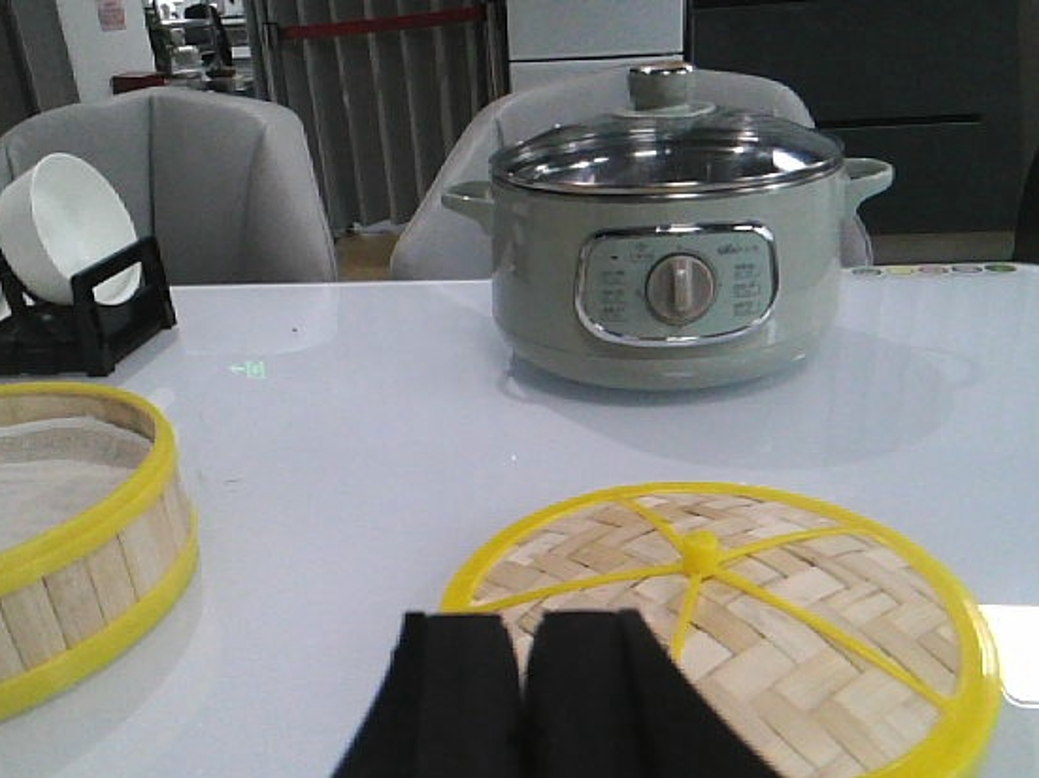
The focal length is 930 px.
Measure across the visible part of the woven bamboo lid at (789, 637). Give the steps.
Real span: about 21.3 cm
Endpoints: (539, 512), (987, 737)
Span in the image = sqrt((987 - 539)^2 + (737 - 512)^2) = 501 px
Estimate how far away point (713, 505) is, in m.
0.438
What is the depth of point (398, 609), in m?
0.427
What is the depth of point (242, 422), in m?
0.624
